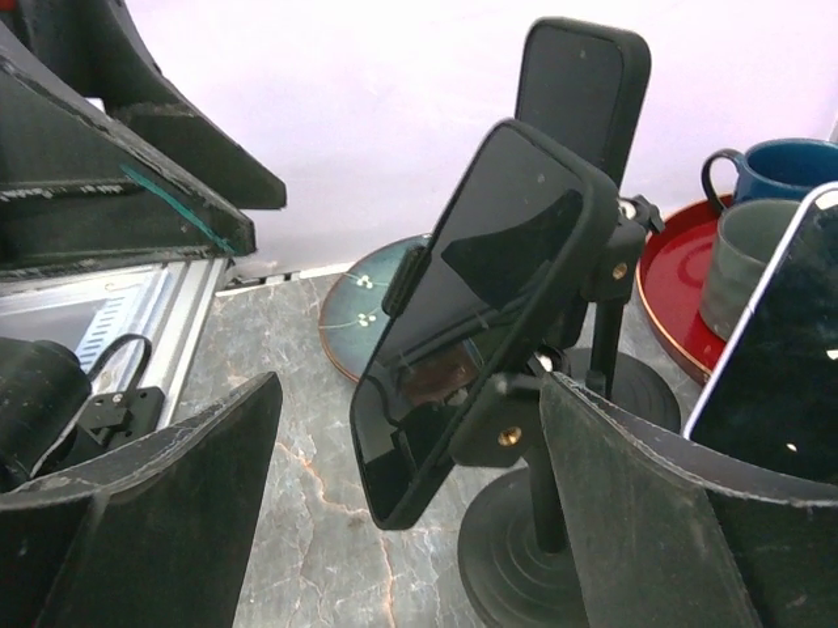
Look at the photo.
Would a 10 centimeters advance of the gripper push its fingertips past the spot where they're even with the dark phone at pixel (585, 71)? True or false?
false
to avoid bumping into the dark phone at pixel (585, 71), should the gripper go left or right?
left
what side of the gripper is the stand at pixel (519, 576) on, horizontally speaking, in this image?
right
